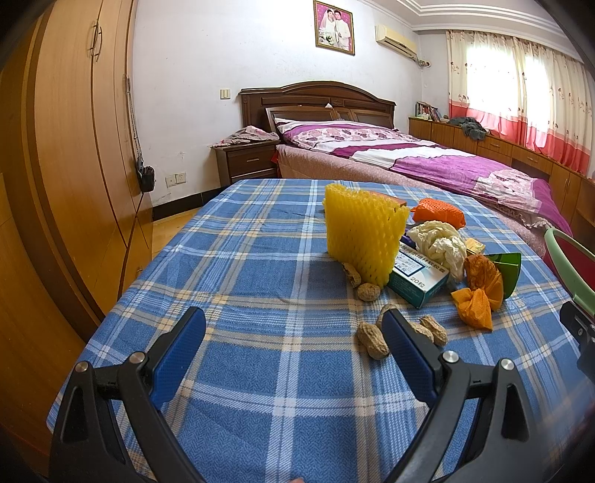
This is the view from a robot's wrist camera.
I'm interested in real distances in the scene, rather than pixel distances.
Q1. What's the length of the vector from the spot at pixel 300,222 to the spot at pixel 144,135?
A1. About 182.3 cm.

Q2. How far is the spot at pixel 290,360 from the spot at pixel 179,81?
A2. About 205.8 cm.

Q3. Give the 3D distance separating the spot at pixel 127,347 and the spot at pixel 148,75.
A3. About 204.3 cm.

